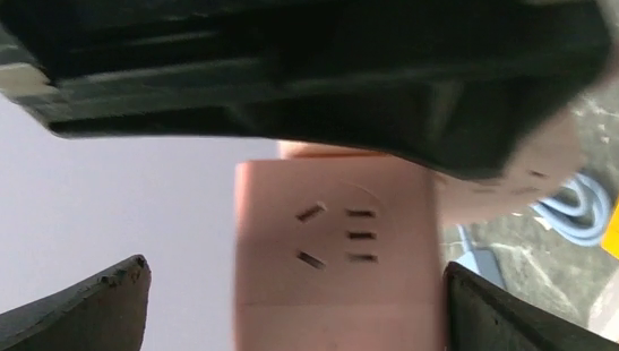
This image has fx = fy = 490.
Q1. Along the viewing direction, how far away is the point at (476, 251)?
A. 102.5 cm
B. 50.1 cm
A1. B

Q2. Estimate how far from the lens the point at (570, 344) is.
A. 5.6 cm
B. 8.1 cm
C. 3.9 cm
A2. B

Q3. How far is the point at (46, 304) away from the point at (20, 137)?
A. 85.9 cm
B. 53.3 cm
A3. B

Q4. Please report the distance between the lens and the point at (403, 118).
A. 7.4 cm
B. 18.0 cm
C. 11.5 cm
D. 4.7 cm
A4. C

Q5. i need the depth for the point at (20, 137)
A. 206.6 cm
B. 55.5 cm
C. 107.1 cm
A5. B

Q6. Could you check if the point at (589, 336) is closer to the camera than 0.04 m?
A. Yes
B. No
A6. B

